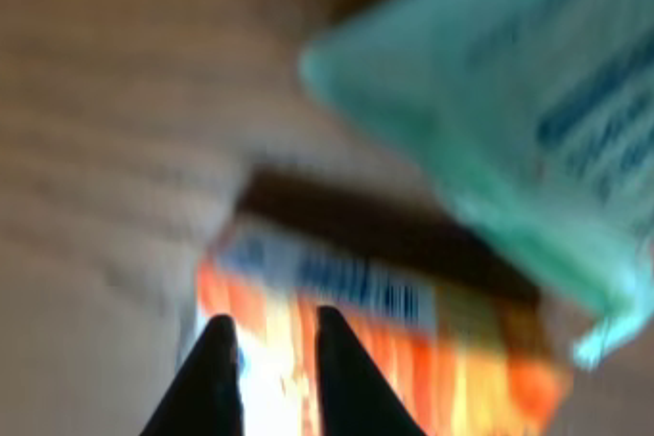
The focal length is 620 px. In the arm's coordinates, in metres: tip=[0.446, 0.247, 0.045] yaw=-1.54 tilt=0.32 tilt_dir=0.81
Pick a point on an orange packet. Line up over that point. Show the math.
Orange packet: pixel (422, 314)
Going straight down, the gripper lands at: (297, 277)
Offset right in the image ~ 0.025 m
Offset up in the image ~ -0.004 m
Image right, in the arm's axes = (cos(yaw), sin(yaw)) = (cos(-1.54), sin(-1.54)) = (0.031, -1.000)
Image up, in the arm's axes = (-sin(yaw), cos(yaw)) = (1.000, 0.031)
Move = offset right * image right + offset up * image up = 0.025 * (0.031, -1.000) + (-0.004) * (1.000, 0.031) = (-0.003, -0.025) m
Target = tip + move = (0.446, 0.247) + (-0.003, -0.025) = (0.443, 0.222) m
Distance to move = sqrt((-0.003)**2 + (-0.025)**2) = 0.025 m
Already lined up (within 0.02 m)? 0.025 >= 0.02, so no
